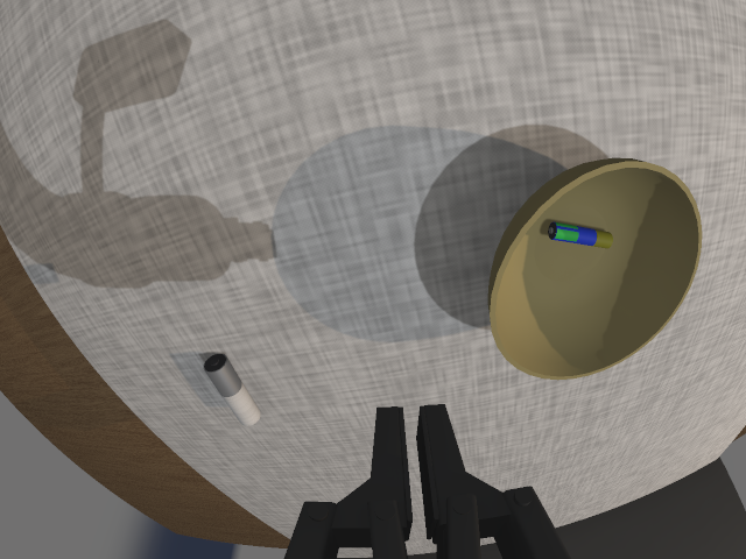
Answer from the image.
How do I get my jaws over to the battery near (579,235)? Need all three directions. Right by 110 mm, up by 19 mm, forward by 103 mm
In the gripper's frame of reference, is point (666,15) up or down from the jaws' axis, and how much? Up by 163 mm
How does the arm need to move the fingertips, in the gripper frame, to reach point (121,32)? Left by 149 mm, up by 142 mm, forward by 117 mm
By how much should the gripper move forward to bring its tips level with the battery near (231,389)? 109 mm
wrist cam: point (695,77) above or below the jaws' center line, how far Up by 132 mm
